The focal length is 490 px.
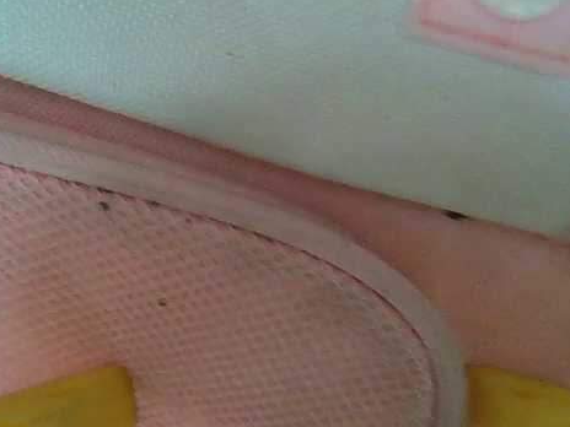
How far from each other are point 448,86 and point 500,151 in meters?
0.013

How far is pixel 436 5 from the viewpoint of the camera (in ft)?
0.233

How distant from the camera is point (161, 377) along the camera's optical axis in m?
0.086

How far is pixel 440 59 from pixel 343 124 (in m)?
0.017

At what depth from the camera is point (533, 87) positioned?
0.071 m

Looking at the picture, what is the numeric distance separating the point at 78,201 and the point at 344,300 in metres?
0.048

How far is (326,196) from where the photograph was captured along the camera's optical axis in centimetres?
8.5

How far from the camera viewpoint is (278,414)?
0.084 meters

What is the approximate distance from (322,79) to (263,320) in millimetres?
41

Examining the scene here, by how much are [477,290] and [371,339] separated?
0.070ft

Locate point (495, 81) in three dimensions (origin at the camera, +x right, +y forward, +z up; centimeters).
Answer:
(3.1, 7.2, 2.0)

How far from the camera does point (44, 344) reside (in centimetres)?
8.7

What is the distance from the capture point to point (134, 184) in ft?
0.266

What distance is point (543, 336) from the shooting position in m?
0.086

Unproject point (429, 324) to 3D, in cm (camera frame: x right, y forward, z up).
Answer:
(2.4, 8.2, -1.9)

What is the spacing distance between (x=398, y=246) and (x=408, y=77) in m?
0.029

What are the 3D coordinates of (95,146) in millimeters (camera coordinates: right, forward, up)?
(-33, 84, 12)

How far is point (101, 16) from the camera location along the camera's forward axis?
7.6 cm
